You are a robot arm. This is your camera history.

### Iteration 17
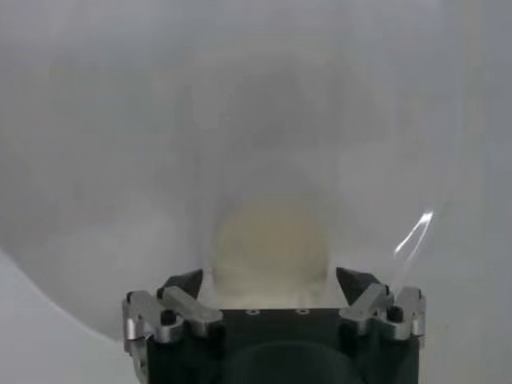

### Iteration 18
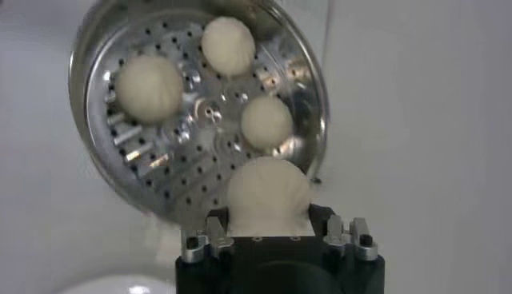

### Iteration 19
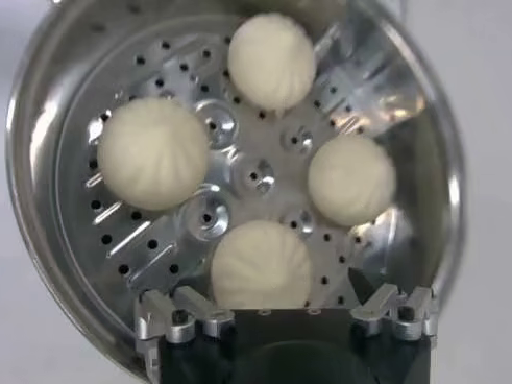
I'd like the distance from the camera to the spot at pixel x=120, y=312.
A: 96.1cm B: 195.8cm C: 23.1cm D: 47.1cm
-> C
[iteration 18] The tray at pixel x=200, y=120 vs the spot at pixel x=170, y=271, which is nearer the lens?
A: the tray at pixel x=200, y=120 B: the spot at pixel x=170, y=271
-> A
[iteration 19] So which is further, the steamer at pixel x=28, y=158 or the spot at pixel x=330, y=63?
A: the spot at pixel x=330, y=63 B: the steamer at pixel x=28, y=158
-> A
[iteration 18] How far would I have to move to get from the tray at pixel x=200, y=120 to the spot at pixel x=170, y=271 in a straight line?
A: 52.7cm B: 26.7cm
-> B
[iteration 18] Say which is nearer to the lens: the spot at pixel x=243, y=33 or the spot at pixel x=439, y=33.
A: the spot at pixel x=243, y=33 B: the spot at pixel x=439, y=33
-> A
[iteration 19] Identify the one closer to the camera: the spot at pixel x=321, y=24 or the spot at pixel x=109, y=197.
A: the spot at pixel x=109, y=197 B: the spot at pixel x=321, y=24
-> A
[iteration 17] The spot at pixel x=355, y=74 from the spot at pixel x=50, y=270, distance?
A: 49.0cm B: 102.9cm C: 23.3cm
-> C
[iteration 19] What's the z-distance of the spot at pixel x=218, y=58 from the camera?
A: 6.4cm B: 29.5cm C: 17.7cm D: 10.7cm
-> B
